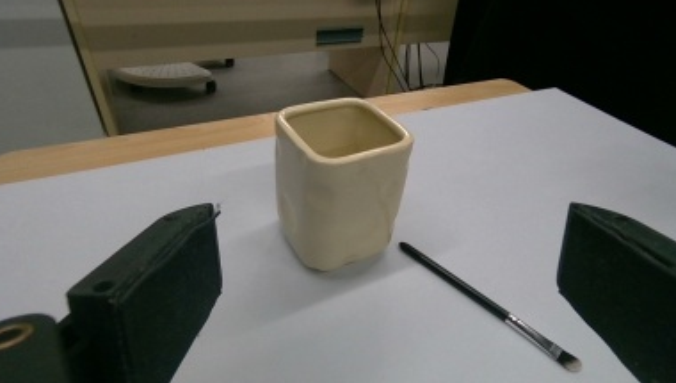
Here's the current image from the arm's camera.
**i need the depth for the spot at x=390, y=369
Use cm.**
~24.6 centimetres

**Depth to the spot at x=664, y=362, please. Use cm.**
~6.4 centimetres

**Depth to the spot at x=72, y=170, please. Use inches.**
~16.2 inches

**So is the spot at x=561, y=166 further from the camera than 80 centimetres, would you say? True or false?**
False

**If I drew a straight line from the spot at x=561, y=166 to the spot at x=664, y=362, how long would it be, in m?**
~0.455 metres

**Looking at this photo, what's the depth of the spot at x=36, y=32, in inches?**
~43.3 inches

